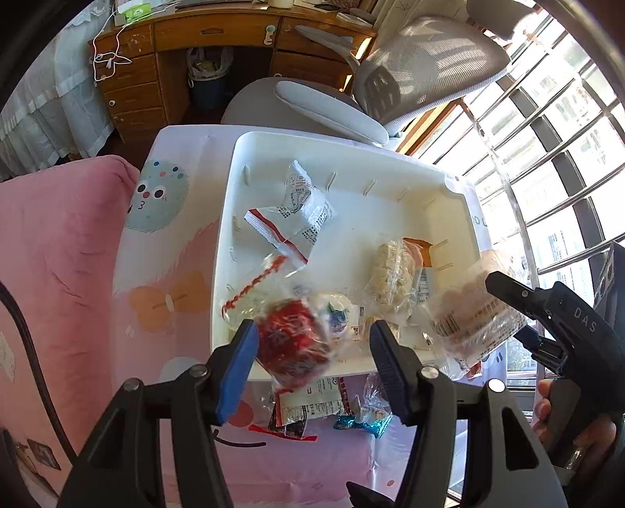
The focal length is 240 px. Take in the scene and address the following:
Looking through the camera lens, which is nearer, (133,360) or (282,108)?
(133,360)

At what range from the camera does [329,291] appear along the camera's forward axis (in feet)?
0.953

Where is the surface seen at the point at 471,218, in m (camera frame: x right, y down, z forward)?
(0.226, -0.066, 0.281)

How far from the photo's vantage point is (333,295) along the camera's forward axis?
0.256 metres

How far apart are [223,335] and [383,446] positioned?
0.261 meters

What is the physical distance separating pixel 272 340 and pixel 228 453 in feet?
0.746

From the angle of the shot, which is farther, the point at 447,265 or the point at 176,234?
the point at 447,265

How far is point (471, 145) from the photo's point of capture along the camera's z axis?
21.46 inches

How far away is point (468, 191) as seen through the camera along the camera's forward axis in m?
0.442

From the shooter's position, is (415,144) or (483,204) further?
(415,144)

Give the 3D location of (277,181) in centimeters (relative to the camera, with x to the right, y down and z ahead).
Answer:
(-4.5, -11.2, 31.0)

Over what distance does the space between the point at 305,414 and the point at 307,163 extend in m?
0.289

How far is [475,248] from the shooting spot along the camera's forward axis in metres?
0.270

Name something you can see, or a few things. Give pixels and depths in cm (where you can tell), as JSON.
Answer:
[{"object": "snack packets", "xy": [305, 211], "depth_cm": 24.4}, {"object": "white bin", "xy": [231, 218]}]

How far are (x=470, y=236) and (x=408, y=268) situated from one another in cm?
10.9

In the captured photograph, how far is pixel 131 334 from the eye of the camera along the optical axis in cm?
21.8

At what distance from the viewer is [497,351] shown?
341 millimetres

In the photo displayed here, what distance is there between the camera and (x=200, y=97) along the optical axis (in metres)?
1.034
